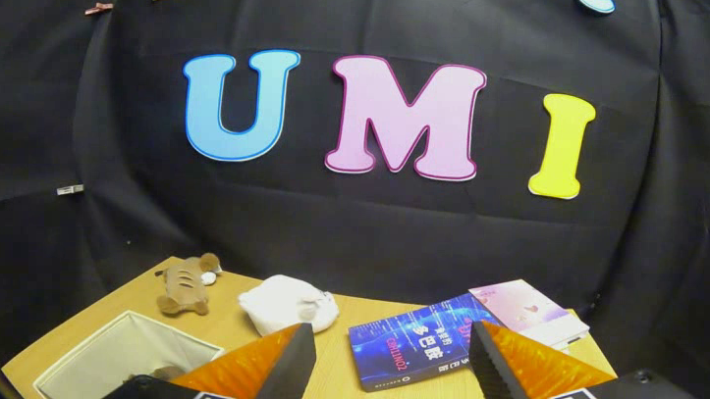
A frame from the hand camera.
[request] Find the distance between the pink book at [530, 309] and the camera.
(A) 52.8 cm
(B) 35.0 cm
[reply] A
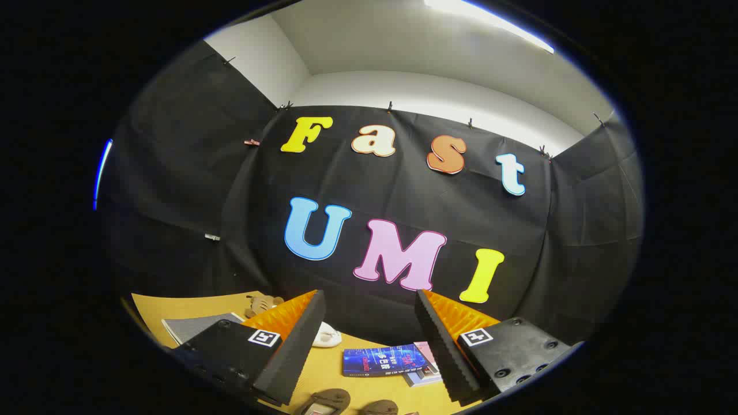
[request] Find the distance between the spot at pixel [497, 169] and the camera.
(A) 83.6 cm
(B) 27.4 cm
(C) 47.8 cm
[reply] A
